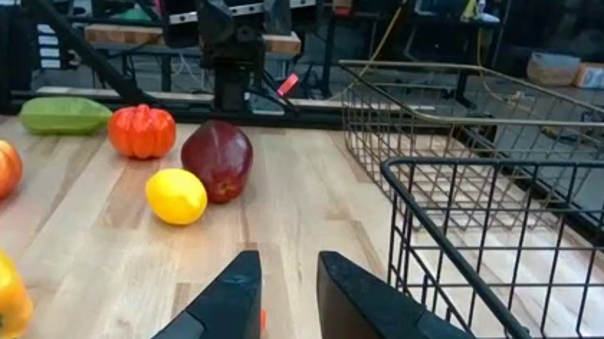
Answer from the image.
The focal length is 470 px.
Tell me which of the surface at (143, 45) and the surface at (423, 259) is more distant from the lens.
The surface at (143, 45).
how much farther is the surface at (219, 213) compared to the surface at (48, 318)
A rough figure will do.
About 167 mm.
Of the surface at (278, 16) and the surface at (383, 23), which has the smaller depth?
The surface at (278, 16).
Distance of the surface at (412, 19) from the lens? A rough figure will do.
About 4403 mm.
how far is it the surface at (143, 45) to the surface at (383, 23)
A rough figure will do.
About 3035 mm.
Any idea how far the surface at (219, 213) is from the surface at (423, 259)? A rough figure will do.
About 200 mm.
